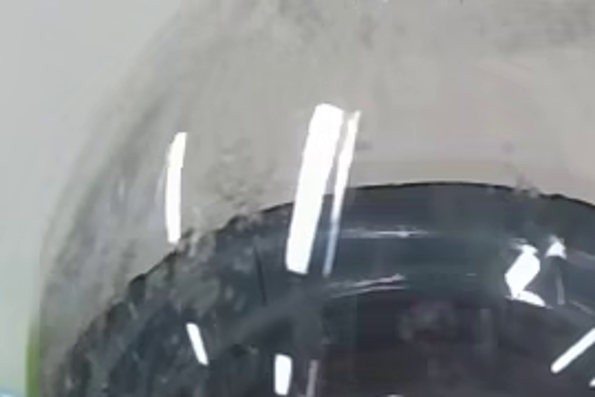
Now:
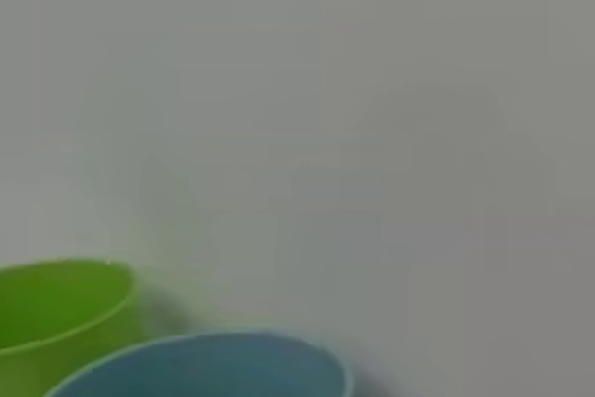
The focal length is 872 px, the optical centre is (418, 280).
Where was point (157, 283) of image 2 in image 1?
out of view
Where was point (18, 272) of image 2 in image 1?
out of view
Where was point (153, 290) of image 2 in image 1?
out of view
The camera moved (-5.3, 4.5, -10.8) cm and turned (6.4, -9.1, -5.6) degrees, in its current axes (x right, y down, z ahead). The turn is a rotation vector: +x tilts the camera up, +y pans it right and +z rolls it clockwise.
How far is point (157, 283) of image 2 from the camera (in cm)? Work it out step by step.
Match in image 1: out of view, so can't triangulate
Estimated depth ~ 65.0 cm
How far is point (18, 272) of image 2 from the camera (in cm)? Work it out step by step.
Match in image 1: out of view, so can't triangulate
Estimated depth ~ 65.1 cm
